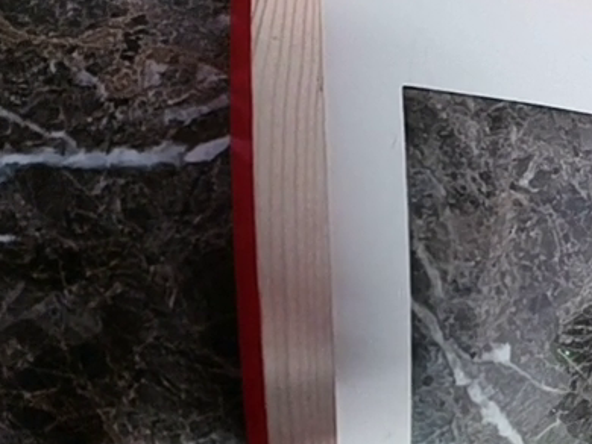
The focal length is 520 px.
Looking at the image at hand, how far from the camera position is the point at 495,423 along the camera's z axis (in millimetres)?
145

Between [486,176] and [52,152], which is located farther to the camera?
[486,176]

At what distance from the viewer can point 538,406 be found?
15.2cm

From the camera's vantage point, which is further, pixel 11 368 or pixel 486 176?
pixel 486 176

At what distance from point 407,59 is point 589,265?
0.314 ft

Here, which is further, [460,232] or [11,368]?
[460,232]

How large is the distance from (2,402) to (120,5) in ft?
0.31

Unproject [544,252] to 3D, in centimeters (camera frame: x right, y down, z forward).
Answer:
(7.8, 0.9, 15.1)

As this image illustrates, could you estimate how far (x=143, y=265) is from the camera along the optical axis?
11.1 centimetres

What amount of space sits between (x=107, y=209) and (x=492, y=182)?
10.4cm

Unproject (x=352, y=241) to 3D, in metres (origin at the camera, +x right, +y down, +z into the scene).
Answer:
(0.014, 0.005, 0.127)

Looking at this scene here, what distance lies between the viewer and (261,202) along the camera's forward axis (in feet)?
0.38

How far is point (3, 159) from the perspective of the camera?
0.10 metres

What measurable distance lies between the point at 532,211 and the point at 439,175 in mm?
37

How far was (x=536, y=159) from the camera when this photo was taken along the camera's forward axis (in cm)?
15.0

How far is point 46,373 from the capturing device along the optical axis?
10.3cm

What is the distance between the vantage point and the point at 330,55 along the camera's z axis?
0.410 ft

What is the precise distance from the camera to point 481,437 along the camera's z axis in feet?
0.47

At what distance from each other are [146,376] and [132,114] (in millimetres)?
58

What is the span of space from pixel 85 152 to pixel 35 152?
11mm

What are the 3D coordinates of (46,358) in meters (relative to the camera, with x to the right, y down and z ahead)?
(-0.055, 0.029, 0.103)
